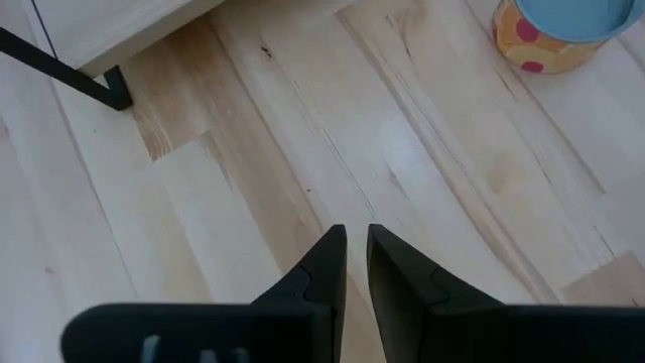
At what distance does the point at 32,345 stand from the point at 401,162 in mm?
257

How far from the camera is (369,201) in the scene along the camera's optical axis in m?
0.195

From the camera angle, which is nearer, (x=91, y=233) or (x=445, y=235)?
(x=445, y=235)

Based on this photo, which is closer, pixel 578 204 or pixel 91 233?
pixel 578 204

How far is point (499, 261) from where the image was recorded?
181 millimetres

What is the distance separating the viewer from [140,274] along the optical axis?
204mm

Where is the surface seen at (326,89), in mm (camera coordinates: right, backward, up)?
(0, -210, 60)

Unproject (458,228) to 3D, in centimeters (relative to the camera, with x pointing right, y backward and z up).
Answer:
(7.5, -18.7, -2.6)

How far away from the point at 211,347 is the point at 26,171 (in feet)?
0.903

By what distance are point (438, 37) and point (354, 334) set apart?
0.188 m

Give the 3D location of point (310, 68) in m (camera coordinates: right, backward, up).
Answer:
(-0.010, -0.214, 0.075)

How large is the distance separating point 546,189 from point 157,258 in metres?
0.237

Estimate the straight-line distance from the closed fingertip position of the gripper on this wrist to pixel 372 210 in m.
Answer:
0.086

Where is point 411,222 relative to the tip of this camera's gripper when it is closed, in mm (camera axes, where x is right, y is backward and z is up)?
(39, -81, -4)

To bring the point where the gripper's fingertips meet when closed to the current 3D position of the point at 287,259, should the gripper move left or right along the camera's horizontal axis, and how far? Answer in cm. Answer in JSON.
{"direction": "left", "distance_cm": 3.3}

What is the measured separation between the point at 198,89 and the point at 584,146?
0.793 ft

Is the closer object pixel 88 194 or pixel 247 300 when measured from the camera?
pixel 247 300

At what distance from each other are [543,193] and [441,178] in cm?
5.7

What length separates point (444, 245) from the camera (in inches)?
7.31

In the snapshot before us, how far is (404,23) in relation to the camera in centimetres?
21.2

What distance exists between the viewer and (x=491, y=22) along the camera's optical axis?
0.205m

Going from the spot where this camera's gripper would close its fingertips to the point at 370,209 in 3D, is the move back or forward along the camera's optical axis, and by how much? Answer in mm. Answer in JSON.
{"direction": "forward", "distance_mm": 85}

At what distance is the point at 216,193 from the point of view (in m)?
0.207

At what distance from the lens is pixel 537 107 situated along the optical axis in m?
0.193

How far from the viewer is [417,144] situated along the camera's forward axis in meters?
0.197
